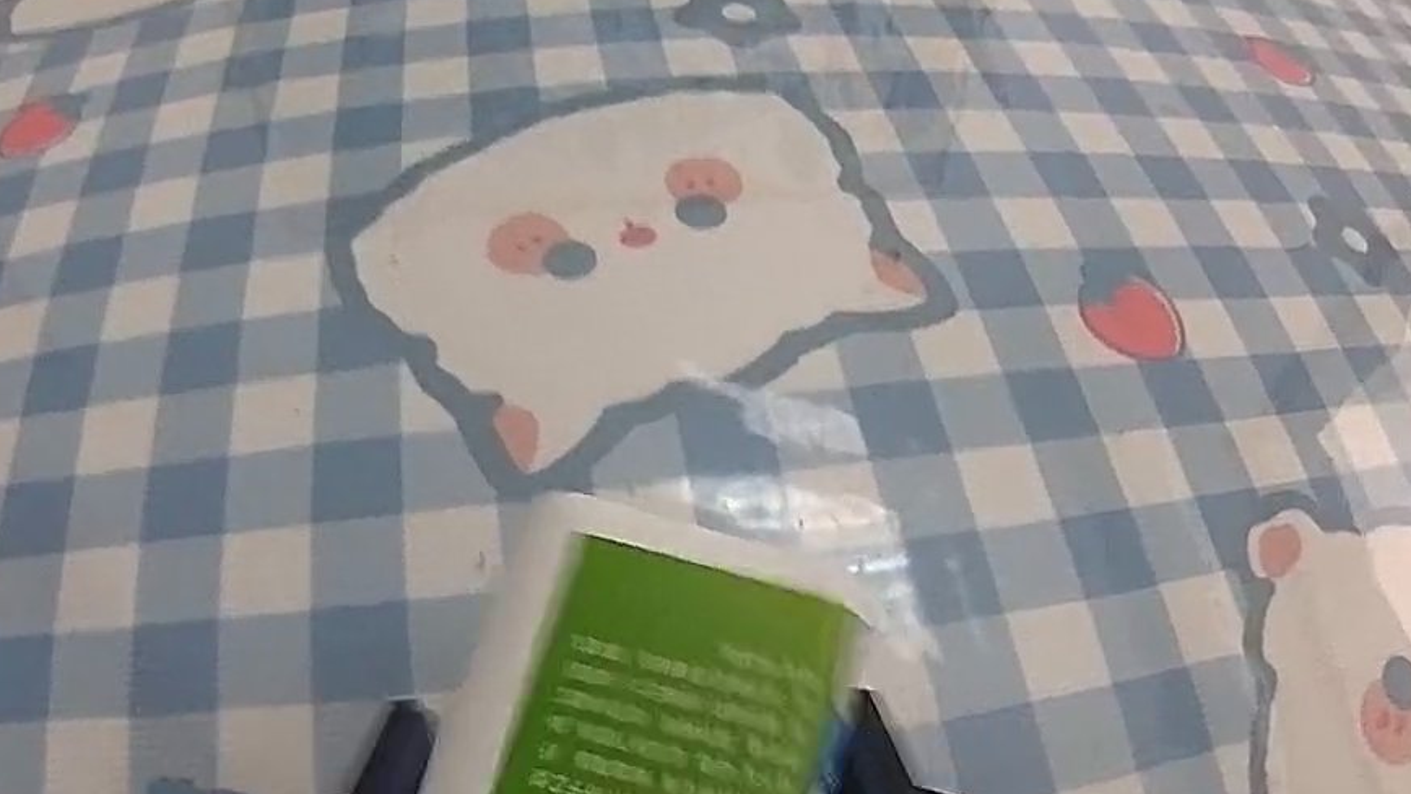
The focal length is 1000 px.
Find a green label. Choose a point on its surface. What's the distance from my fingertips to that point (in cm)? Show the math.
Where the fingertips would meet: at (624, 748), depth ≈ 13.1 cm
Green label: at (667, 767), depth ≈ 9.2 cm
Forward = object depth - fingertip depth = 9.2 - 13.1 = -3.9 cm
Right of the fingertips ≈ 0.4 cm
Down from the fingertips ≈ -0.8 cm
Distance = √(forward² + right² + down²) = √((-3.9)² + 0.4² + (-0.8)²) = 4.0 cm
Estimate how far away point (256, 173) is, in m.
0.192
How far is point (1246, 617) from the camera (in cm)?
14.5
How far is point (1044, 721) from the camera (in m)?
0.136
